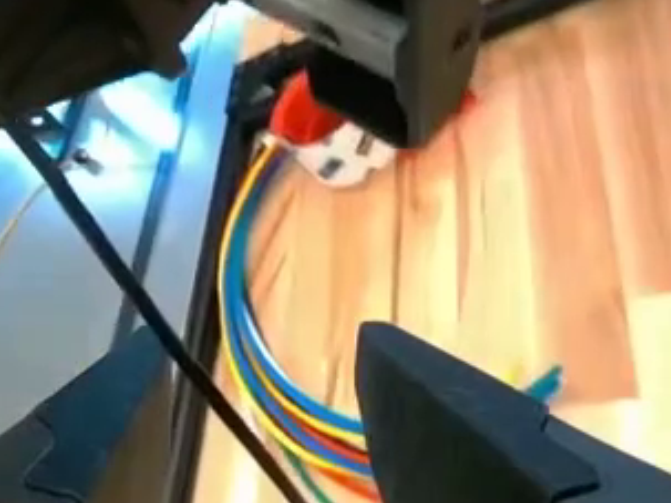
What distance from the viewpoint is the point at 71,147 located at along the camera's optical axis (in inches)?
109.32

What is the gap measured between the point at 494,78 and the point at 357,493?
0.294m

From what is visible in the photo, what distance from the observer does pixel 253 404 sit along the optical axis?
0.474 meters

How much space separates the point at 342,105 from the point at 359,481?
30.9 centimetres

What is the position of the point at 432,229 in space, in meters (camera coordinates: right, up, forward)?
(0.060, 0.015, 0.485)

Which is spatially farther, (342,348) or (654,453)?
(342,348)

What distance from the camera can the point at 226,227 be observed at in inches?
22.29

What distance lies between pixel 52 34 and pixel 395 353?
0.101 metres

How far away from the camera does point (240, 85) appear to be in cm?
65.7

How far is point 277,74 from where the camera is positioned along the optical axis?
0.636 meters

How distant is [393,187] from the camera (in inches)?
20.57

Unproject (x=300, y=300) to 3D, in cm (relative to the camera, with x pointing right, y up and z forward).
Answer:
(-2.7, -3.4, 51.5)

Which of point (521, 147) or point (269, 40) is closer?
point (521, 147)

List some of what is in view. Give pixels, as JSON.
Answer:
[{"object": "strand", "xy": [149, 309]}]

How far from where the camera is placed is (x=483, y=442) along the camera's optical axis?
74 millimetres

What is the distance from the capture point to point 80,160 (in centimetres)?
264.5

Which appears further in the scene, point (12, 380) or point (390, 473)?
point (12, 380)

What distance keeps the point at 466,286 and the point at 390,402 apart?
35.7cm
